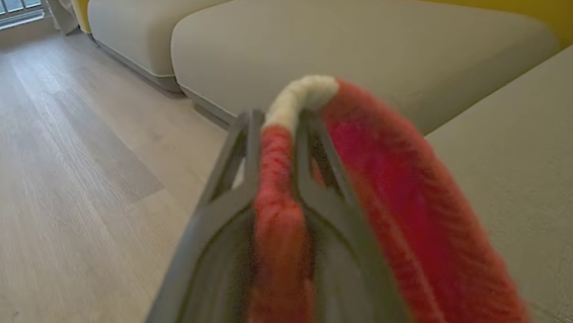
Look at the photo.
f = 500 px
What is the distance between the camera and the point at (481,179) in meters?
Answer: 0.60
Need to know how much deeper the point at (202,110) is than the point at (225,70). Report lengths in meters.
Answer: 0.39
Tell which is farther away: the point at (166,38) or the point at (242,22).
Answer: point at (166,38)
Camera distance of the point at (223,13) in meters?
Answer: 1.58
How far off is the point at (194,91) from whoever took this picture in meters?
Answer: 1.72
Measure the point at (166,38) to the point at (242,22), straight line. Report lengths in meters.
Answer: 0.52
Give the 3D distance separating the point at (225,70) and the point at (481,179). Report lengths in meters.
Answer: 0.96
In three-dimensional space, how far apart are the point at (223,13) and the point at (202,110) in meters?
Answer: 0.39
